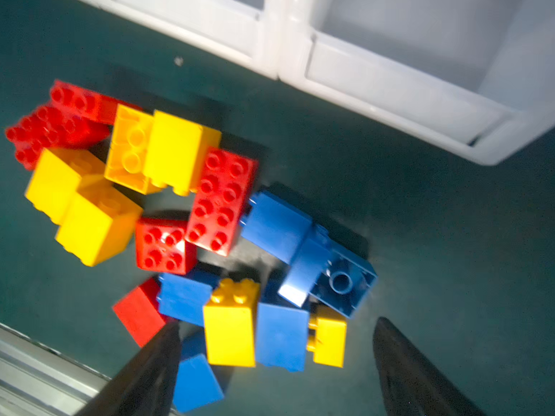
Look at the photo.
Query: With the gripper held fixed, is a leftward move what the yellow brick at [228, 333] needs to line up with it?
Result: no
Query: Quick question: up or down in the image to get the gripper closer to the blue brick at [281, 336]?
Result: down
